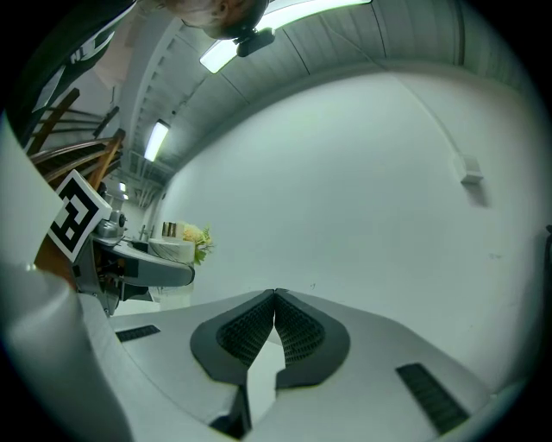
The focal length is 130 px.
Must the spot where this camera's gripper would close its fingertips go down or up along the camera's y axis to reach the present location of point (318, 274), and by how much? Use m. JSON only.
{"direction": "down", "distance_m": 0.110}

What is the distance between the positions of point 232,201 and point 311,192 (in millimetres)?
443

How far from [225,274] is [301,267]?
40.2cm

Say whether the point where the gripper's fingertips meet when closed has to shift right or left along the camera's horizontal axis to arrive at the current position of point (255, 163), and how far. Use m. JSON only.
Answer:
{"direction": "left", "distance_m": 0.106}

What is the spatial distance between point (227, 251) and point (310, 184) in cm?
49.8

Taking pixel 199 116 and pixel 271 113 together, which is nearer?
pixel 271 113

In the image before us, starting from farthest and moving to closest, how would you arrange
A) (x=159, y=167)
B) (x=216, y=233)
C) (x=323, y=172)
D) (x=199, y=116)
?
(x=159, y=167)
(x=199, y=116)
(x=216, y=233)
(x=323, y=172)

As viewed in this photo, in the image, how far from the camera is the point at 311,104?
0.549 m

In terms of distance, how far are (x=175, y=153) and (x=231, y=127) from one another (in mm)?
2114

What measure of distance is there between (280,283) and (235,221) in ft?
1.233

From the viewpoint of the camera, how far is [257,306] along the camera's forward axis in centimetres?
8.3

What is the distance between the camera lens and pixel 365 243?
1.043ft

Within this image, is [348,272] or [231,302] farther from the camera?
[348,272]

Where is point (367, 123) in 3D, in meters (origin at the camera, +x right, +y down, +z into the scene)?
(0.349, -0.371, 0.370)

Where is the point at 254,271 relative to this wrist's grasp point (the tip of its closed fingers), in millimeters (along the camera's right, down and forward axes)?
(-82, 153, 395)

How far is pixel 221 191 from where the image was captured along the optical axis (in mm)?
787

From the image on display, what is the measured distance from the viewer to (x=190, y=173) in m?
1.292

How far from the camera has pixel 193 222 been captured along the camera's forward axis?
93.4 cm

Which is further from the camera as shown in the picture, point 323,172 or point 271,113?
point 271,113

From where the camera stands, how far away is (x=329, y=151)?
1.444 feet

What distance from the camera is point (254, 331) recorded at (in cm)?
7.6

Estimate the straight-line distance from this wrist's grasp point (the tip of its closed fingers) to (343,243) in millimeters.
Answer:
317

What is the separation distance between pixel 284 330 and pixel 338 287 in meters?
0.312

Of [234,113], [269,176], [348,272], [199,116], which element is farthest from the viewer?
[199,116]

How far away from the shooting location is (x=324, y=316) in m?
0.063

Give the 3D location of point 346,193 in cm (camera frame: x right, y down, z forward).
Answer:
(21.8, -8.4, 37.6)

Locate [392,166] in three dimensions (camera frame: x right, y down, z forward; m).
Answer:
(0.356, -0.168, 0.307)
